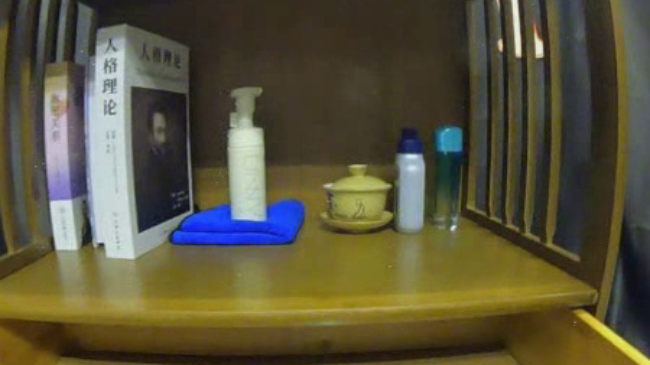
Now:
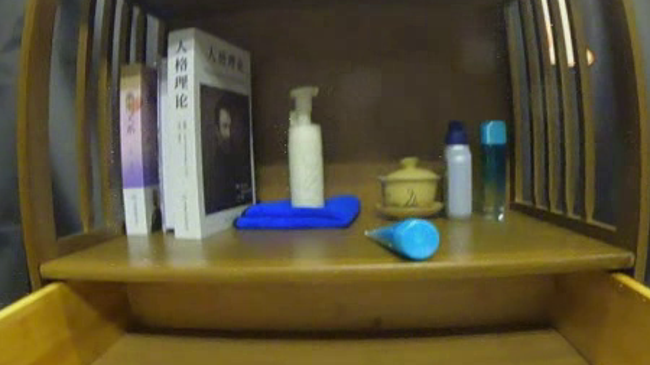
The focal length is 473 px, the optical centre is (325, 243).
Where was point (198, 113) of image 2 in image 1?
[129, 120]
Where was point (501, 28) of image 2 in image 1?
[463, 24]
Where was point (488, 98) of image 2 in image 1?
[444, 97]
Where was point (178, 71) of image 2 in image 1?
[107, 73]
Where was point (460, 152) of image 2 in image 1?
[412, 161]
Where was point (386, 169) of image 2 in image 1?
[332, 174]
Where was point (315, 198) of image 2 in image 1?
[256, 208]
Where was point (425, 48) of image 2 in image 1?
[378, 43]
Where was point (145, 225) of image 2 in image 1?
[74, 240]
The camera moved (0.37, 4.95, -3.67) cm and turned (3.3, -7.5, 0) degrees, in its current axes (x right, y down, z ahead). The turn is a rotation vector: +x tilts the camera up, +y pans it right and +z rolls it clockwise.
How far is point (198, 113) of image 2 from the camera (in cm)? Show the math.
In image 1: (129, 120)
Lens distortion: too large to triangulate
Depth ~ 49.1 cm
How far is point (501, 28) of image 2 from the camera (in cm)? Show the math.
In image 1: (463, 24)
Lens distortion: too large to triangulate
Depth ~ 63.0 cm
